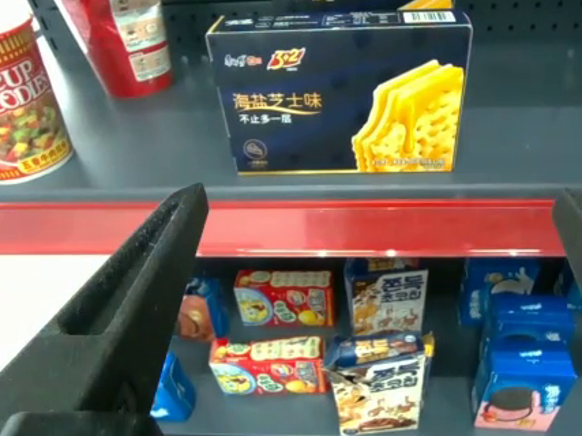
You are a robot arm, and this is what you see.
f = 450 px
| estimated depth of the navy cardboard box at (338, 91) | 0.293 metres |
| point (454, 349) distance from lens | 0.641 metres |
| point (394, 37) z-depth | 0.266 metres |
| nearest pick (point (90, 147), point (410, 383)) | point (90, 147) |
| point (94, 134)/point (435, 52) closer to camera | point (435, 52) |
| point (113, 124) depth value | 0.427 metres |
